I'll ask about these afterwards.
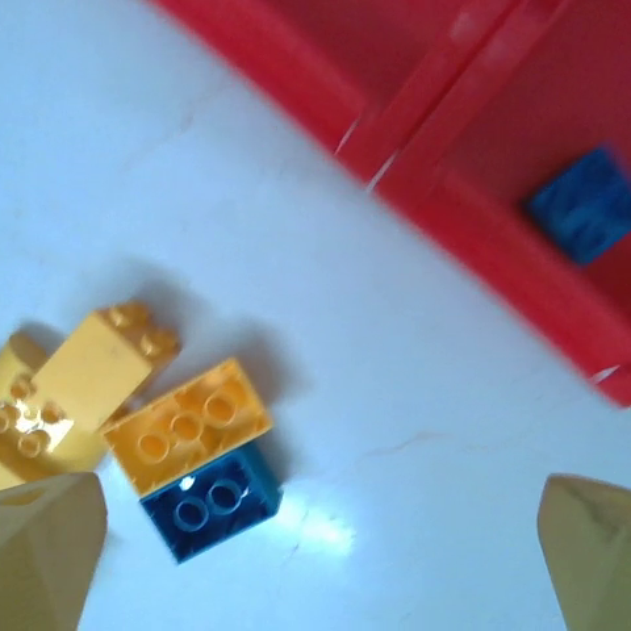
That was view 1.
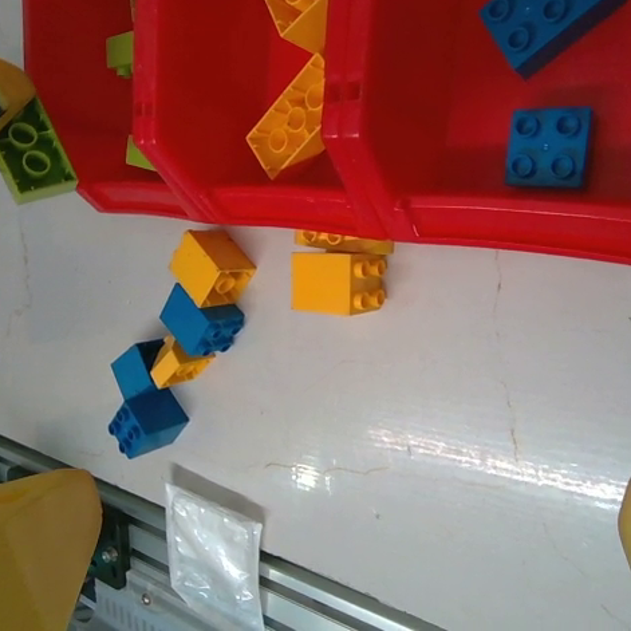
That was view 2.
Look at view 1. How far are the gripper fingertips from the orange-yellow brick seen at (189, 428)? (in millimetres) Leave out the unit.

126

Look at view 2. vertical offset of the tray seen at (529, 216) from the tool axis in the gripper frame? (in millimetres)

14 up

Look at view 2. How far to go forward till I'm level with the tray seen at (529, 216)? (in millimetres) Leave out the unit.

128

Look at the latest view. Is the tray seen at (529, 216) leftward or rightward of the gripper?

right

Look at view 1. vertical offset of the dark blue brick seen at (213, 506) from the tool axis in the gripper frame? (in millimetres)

90 down

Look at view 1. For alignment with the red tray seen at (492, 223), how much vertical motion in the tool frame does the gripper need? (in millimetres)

25 up

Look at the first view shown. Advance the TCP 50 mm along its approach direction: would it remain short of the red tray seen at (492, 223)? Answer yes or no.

yes

